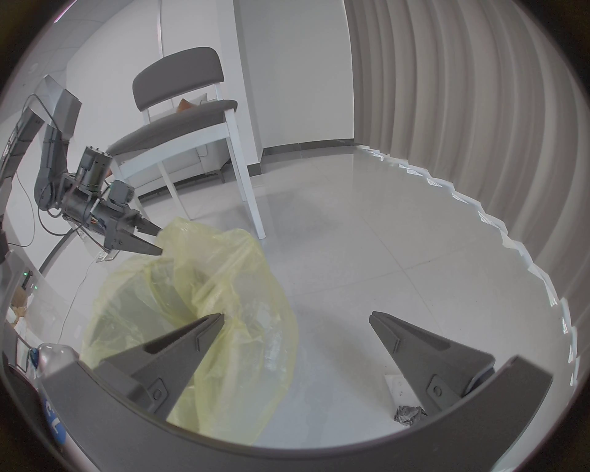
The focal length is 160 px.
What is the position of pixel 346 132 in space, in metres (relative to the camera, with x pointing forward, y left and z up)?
(1.692, -0.629, 1.271)

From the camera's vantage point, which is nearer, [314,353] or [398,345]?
[398,345]

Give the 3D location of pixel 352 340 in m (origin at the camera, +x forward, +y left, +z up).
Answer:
(0.283, -0.119, -0.216)

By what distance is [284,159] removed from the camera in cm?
149.0

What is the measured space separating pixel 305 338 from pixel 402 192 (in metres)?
0.849

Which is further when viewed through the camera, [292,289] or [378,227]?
[378,227]

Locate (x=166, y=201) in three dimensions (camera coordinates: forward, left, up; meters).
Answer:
(1.105, 1.095, 0.297)

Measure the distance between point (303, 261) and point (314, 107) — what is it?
1.838 m

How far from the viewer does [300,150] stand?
69.80 inches

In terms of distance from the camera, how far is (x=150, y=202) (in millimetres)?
1205

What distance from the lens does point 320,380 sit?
0.761 ft

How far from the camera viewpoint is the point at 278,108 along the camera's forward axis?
4.756 feet

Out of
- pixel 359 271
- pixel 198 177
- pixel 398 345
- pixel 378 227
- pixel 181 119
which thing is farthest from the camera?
pixel 198 177

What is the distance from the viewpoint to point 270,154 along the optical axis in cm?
175.7

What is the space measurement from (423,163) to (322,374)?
1.397 metres

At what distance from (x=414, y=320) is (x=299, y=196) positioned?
70.6 cm

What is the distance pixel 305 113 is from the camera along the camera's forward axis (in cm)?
151.1

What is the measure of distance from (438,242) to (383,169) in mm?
812

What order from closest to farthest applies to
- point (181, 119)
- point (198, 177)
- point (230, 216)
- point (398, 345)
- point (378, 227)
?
point (398, 345) < point (181, 119) < point (378, 227) < point (230, 216) < point (198, 177)

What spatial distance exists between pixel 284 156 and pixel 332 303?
5.281 feet

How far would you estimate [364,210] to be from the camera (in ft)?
2.113

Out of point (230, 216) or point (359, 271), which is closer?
point (359, 271)

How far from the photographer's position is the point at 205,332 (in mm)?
67
